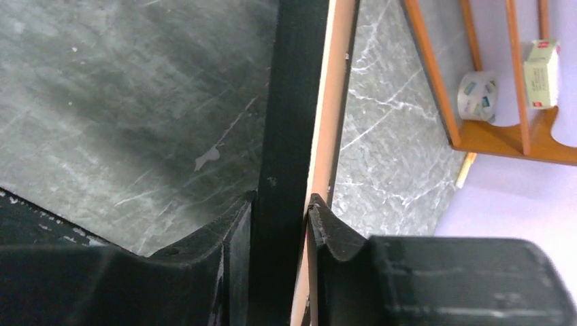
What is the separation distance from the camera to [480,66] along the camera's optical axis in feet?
2.247

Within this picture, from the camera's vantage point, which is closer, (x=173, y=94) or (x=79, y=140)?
(x=79, y=140)

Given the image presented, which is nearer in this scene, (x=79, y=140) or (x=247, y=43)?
(x=79, y=140)

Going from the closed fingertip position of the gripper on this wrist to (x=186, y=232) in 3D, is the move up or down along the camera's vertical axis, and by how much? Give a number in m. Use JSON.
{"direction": "down", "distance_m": 0.061}

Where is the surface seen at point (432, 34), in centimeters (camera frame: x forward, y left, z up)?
(57.2, -27.1, 24.8)

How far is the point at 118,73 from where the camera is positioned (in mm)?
264

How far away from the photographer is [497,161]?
83.0 cm

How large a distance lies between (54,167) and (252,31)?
0.237m

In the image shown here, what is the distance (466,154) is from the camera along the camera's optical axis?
0.782m

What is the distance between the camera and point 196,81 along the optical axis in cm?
30.9

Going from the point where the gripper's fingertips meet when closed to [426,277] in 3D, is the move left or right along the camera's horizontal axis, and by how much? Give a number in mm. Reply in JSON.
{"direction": "right", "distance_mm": 20}

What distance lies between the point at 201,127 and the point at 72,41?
0.426ft

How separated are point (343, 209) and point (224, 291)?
438 mm

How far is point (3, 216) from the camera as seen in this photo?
23.1cm

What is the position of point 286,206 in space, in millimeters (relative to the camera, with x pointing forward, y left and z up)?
(116, 3, -17)

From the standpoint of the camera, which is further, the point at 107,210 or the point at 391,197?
the point at 391,197

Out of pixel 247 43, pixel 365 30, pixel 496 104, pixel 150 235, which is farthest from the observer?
pixel 496 104

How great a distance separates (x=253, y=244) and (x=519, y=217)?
0.822 meters

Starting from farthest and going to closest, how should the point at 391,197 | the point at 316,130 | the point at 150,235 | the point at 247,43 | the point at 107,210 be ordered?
1. the point at 391,197
2. the point at 247,43
3. the point at 150,235
4. the point at 107,210
5. the point at 316,130

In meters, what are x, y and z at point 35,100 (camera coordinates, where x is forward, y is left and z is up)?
(0.232, 0.206, 0.048)

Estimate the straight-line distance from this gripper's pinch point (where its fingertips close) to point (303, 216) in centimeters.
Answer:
3.5

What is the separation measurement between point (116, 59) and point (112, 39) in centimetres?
1.7

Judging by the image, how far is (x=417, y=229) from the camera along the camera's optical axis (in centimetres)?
68.0

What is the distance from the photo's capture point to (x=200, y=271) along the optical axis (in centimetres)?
5.6

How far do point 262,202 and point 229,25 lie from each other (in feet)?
0.882

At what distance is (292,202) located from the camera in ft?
0.379

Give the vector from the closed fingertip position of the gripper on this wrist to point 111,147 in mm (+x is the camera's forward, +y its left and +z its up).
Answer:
(121, 162, 32)
